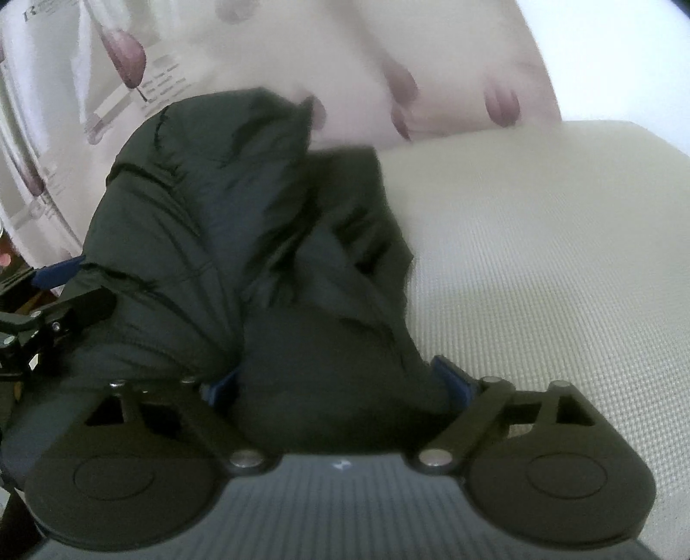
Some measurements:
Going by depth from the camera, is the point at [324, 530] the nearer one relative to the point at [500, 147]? Yes
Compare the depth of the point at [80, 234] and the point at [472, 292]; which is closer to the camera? point at [472, 292]
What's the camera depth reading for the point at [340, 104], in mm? 464
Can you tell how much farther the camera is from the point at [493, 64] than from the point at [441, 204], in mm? 60
